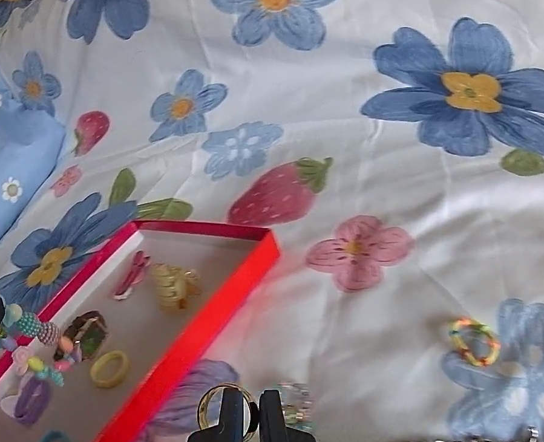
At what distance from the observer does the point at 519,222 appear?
0.798 feet

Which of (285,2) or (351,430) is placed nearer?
(351,430)

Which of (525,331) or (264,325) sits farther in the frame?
(264,325)

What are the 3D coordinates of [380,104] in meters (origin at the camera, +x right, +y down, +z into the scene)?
(0.140, -0.155, 0.455)

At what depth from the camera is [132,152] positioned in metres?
0.588

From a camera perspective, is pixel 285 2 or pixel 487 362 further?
pixel 285 2

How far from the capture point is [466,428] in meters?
0.152

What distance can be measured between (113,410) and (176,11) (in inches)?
21.91

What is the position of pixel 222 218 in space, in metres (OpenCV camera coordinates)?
(-0.054, -0.003, 0.407)

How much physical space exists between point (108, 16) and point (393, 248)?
0.604 metres

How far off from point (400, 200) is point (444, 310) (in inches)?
4.71

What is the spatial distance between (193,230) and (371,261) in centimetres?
18.2

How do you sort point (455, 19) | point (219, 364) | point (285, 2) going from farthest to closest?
1. point (285, 2)
2. point (455, 19)
3. point (219, 364)

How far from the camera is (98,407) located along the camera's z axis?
23.5 centimetres

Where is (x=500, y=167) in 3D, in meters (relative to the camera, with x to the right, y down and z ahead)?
(0.214, -0.062, 0.303)

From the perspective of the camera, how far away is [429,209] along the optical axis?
288 millimetres

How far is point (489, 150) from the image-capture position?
0.335 metres

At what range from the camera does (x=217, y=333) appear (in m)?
0.259

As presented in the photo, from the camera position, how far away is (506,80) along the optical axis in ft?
1.274

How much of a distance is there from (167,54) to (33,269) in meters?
0.401

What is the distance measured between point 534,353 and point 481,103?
345 millimetres

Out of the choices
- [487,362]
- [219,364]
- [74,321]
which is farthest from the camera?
[74,321]

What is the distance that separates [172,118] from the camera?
0.586m
